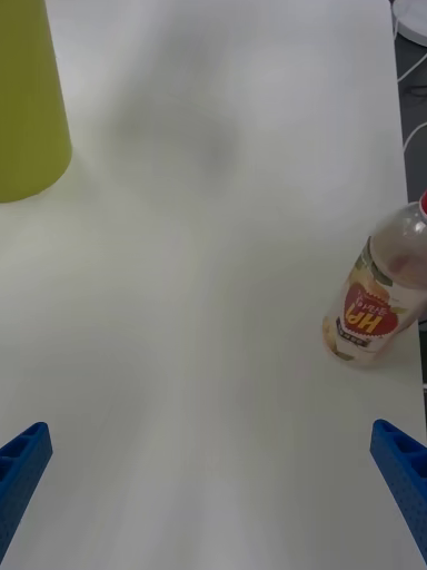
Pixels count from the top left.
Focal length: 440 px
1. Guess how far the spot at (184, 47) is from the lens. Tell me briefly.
Depth: 70.2 cm.
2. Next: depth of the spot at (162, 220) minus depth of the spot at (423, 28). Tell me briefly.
Depth difference is -158.1 cm.
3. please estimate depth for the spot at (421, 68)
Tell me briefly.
Maybe 199.7 cm.
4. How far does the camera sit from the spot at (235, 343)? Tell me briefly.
Roughly 42.6 cm from the viewpoint.
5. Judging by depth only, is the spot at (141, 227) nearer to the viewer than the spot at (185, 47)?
Yes
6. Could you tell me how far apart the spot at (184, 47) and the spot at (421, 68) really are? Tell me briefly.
Approximately 172.9 cm.
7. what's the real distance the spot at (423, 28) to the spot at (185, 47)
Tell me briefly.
approx 190.8 cm
